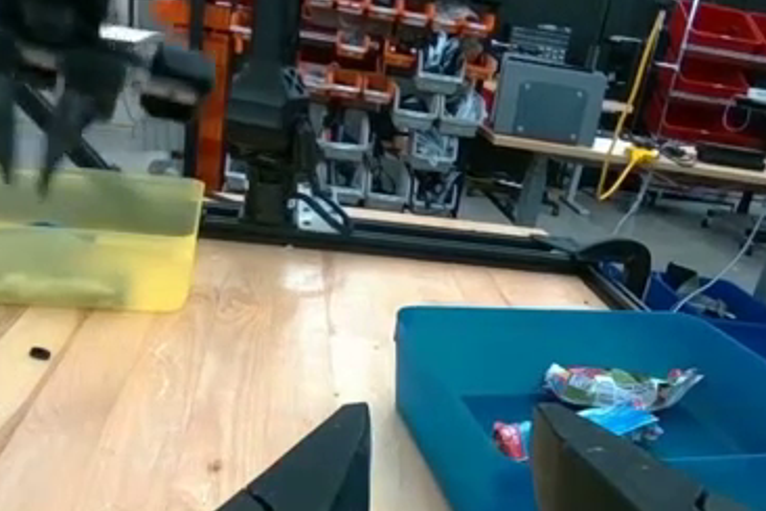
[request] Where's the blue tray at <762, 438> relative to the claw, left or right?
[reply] right
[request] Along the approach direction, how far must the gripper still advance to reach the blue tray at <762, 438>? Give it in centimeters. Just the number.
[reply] 30.8
